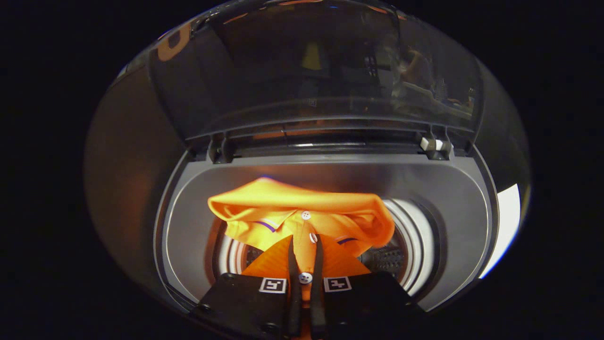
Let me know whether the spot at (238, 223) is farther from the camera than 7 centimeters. Yes.
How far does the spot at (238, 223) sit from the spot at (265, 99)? 17.7 centimeters.
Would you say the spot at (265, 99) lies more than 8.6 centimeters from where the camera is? Yes.
